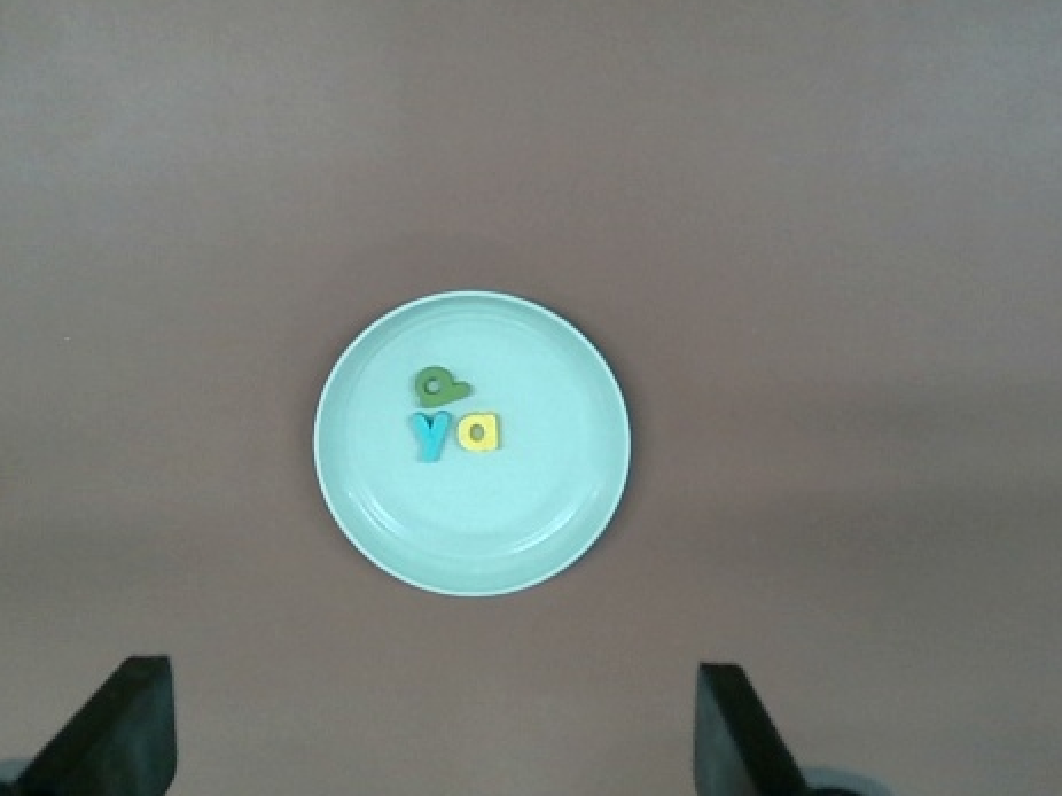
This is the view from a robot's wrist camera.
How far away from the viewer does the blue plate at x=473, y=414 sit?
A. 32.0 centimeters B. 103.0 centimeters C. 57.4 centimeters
C.
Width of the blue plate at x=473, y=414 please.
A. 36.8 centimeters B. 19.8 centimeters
B.
